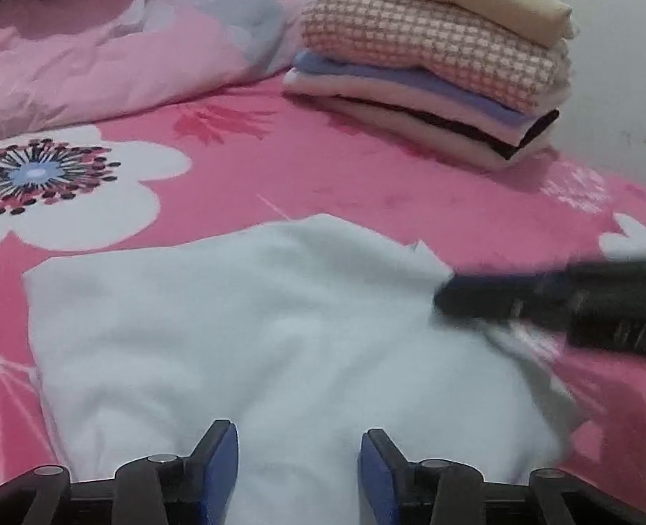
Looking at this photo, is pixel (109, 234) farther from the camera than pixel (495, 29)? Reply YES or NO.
NO
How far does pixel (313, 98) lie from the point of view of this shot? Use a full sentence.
The camera sees pixel (313, 98) at a depth of 61.9cm.
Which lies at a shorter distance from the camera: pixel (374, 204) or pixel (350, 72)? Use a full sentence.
From the camera's viewpoint, the closer of pixel (374, 204) and pixel (350, 72) is pixel (374, 204).
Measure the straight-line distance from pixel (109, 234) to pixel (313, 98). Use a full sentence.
The real-world distance between pixel (109, 234) and pixel (313, 98) is approximately 38.7cm.
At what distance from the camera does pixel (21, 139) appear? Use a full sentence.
The range from the camera to pixel (21, 139) is 40.1cm.
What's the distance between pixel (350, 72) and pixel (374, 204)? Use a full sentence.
Going straight from pixel (350, 72) to pixel (374, 204) covers 22.9cm.
